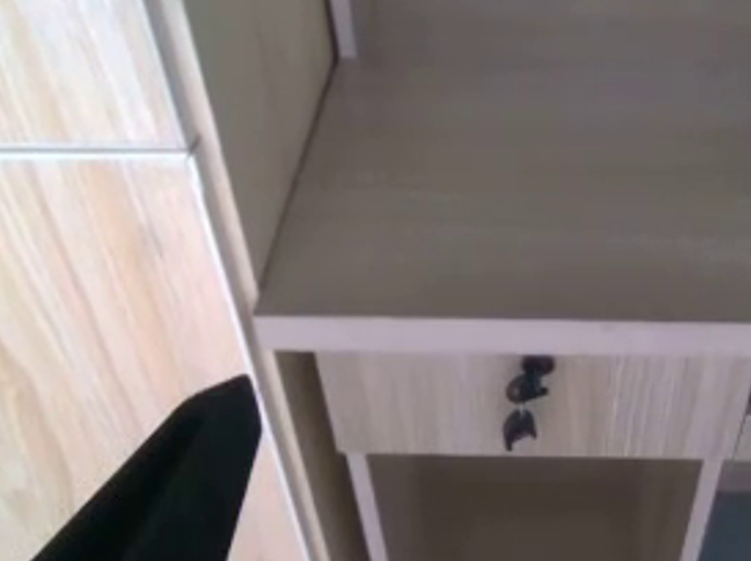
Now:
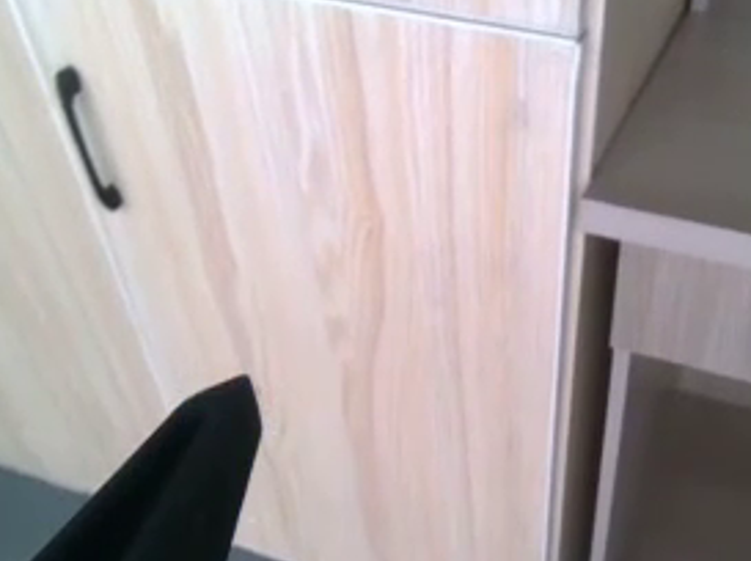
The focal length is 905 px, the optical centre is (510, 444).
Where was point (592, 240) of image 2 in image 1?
[283, 355]
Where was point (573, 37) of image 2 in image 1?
[182, 148]
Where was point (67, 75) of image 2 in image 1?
out of view
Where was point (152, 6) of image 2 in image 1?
out of view
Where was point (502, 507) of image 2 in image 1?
out of view
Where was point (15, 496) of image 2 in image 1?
out of view
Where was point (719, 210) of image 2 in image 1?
[410, 295]
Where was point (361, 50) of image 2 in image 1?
out of view
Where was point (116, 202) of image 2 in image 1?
out of view
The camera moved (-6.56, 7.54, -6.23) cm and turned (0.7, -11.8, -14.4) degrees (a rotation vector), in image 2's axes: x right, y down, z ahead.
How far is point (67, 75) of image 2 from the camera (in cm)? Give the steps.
In image 1: out of view, so can't triangulate
Estimated depth: about 64.6 cm
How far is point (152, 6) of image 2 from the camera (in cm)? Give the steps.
In image 1: out of view, so can't triangulate
Estimated depth: about 59.9 cm
